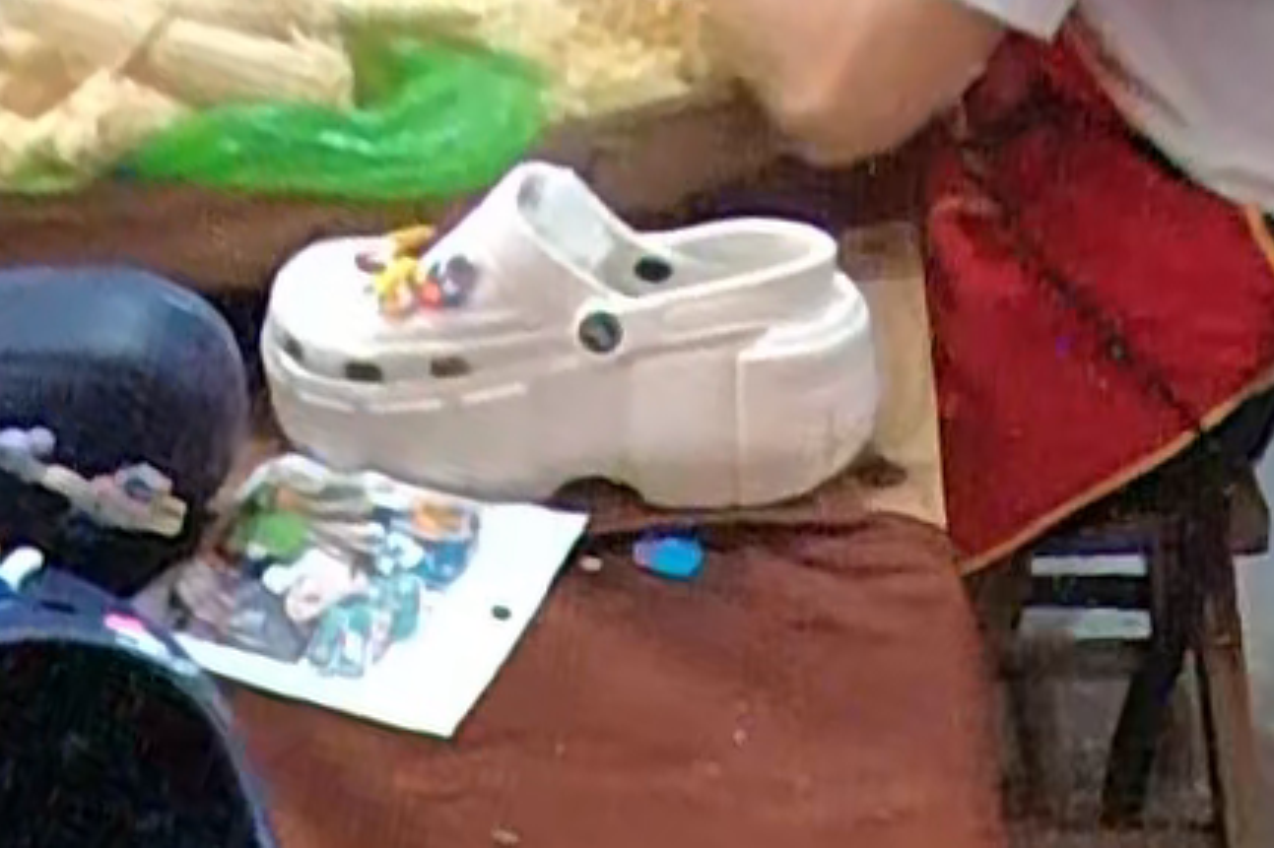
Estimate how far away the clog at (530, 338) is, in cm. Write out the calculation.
Endpoints: (262, 322), (876, 353)
True span ≈ 23.9 cm
Apparent span = sqrt((876 - 262)^2 + (353 - 322)^2) = 615 px
Focal length ≈ 1790 px
Depth = focal length * true span / apparent span = 1790 * 23.9 / 615 = 69.6 cm
